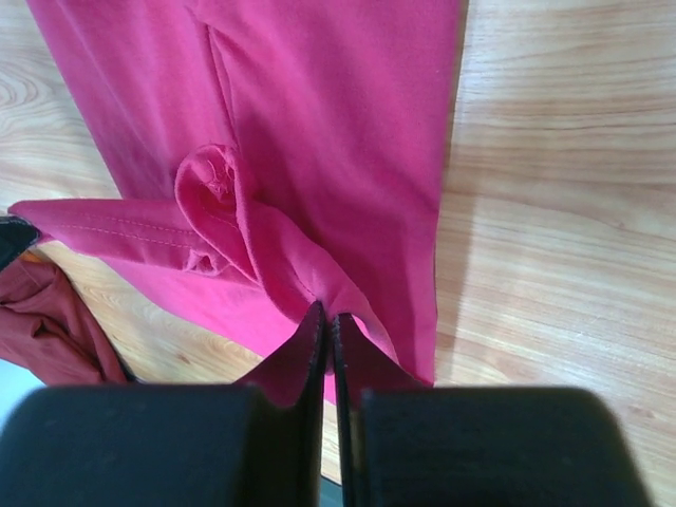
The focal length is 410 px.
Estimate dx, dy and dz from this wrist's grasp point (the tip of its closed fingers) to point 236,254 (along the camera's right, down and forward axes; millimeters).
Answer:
(-39, -19, 20)

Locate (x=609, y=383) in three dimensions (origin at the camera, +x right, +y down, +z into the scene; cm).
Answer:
(11.8, 5.6, 17.2)

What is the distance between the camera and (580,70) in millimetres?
112

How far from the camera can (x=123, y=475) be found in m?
0.028

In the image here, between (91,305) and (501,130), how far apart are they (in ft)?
1.554

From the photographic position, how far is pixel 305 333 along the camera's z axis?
10.5 cm

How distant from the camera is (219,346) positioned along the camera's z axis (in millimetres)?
352

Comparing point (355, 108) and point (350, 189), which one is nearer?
point (355, 108)

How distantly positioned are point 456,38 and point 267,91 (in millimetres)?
70

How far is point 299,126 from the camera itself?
15.8 centimetres

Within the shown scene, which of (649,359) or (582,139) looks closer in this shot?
(582,139)

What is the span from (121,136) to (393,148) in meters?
0.158

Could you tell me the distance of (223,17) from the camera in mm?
138

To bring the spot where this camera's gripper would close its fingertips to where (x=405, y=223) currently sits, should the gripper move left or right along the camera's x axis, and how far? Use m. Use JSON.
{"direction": "right", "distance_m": 0.030}

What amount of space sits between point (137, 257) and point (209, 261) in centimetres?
3.7

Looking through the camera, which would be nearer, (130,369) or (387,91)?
(387,91)

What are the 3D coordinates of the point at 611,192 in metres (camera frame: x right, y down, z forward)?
(0.087, -0.018, 0.127)

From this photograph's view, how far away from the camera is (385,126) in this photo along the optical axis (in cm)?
14.4

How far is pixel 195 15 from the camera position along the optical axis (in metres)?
0.143

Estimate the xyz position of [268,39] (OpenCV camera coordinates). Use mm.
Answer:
(-22, -72, 138)

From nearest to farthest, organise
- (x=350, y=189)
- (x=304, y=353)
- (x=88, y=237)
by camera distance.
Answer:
(x=304, y=353)
(x=350, y=189)
(x=88, y=237)

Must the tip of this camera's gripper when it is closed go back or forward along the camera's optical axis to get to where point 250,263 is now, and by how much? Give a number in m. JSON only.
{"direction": "forward", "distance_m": 0.021}

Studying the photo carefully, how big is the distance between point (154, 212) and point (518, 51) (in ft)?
0.526

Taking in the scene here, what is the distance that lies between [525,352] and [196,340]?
28.1cm

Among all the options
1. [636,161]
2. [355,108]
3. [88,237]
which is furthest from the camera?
[88,237]

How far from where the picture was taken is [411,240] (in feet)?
0.553

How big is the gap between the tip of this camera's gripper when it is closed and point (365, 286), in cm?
4.7
